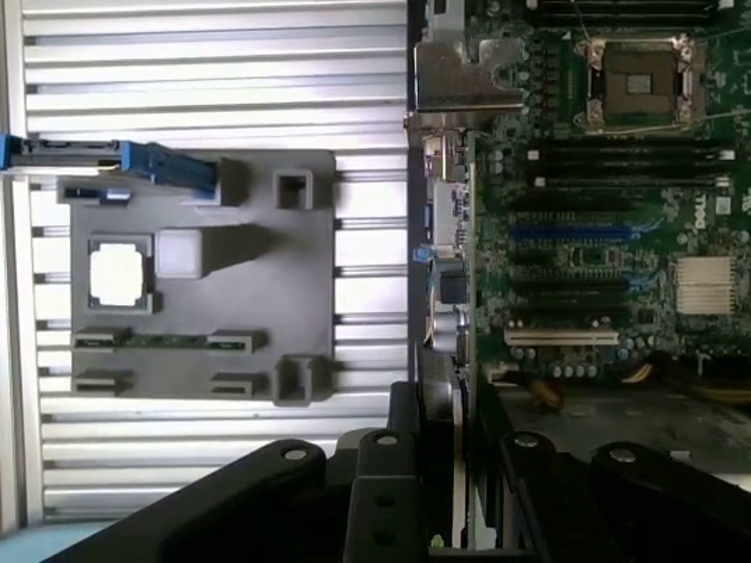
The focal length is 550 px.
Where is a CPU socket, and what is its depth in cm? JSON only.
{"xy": [645, 83], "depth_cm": 42.5}
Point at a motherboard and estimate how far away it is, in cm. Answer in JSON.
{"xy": [648, 205], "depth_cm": 43.1}
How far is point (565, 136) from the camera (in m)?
0.429
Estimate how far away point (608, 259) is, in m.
0.432
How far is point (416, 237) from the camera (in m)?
0.441
